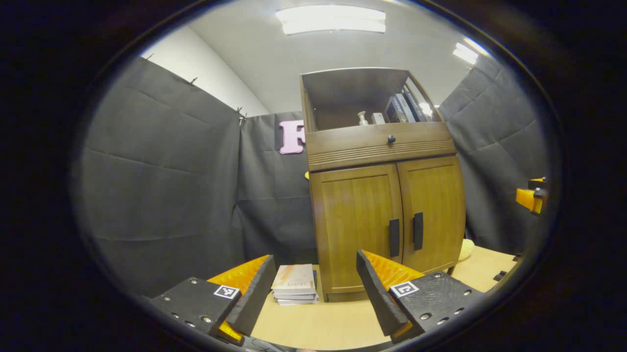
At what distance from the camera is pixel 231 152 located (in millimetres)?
1061

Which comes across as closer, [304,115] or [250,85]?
[304,115]

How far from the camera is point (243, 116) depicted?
50.49 inches

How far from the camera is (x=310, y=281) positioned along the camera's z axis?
1.711 feet

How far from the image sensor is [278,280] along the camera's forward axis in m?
0.536

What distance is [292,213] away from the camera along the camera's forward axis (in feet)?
3.359

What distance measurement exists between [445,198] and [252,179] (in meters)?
1.117

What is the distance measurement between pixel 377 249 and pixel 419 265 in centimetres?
19.0

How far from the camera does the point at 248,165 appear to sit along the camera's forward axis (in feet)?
3.613

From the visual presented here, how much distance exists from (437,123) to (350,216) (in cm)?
52.4

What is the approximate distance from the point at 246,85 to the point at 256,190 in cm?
241.3

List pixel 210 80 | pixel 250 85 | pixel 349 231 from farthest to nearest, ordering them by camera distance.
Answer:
1. pixel 250 85
2. pixel 210 80
3. pixel 349 231

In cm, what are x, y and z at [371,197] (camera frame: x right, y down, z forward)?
(17.4, 6.8, 44.2)

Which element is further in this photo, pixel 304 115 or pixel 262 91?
pixel 262 91

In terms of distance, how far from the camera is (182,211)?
0.555 m

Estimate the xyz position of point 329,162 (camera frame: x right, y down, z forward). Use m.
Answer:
(0.053, -0.056, 0.484)

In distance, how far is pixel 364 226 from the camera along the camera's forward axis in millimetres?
430

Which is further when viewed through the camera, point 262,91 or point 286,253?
point 262,91

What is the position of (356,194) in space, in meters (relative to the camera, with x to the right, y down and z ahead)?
(0.130, 0.058, 0.452)

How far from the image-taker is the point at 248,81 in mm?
2100

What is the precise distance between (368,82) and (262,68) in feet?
6.993

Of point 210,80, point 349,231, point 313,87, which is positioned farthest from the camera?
point 210,80

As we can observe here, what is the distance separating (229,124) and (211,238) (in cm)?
96.7
